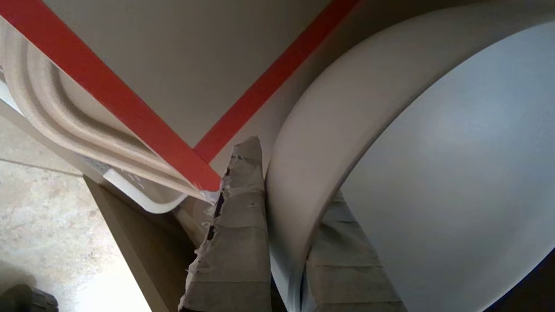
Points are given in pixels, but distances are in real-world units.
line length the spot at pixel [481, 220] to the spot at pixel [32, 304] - 60.5 centimeters
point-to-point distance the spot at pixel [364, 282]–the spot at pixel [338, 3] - 9.7 centimeters
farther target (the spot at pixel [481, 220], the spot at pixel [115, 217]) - the spot at pixel [115, 217]
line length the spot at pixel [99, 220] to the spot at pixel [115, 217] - 24.0 centimeters
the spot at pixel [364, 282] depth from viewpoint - 8.4 centimeters
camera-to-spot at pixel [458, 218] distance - 19.8 centimeters
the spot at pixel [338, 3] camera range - 13.5 centimeters
